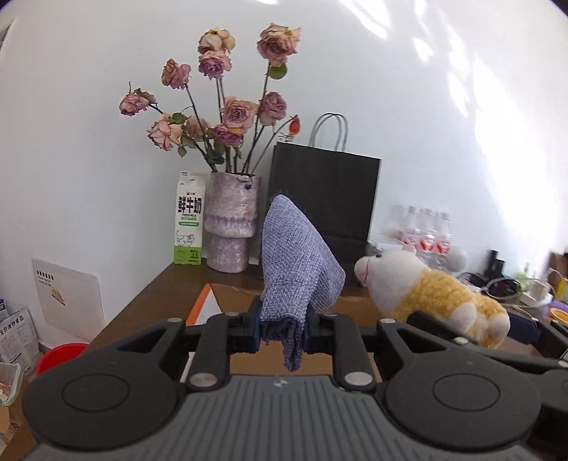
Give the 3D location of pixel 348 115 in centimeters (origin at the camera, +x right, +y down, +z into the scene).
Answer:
(18.4, -33.5, 65.8)

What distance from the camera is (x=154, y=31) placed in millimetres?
582

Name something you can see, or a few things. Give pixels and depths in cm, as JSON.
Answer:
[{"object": "brown cardboard box", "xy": [355, 304], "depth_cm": 42.8}, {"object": "black paper bag", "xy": [325, 198], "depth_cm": 61.0}, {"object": "milk carton", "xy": [189, 220], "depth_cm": 63.0}, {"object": "blue-violet woven cloth", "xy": [296, 262], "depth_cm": 12.7}]

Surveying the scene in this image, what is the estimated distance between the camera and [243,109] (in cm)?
46.0

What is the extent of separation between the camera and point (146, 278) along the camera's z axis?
0.772 metres

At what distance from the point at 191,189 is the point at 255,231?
190 millimetres

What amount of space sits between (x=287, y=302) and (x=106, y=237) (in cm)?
85.8

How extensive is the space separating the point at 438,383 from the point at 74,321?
123.8 centimetres

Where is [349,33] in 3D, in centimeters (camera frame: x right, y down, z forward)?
(20.0, -60.4, 59.6)

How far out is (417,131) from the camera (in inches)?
26.15

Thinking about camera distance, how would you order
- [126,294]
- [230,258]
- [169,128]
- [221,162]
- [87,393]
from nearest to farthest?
[87,393]
[169,128]
[221,162]
[230,258]
[126,294]

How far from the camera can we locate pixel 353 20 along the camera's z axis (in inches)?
22.99

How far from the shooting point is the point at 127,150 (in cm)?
68.0

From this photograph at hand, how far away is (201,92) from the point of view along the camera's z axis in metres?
0.642

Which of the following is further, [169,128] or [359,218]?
[359,218]

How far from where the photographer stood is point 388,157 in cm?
68.3

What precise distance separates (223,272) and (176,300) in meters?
0.185

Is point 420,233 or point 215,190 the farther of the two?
point 420,233
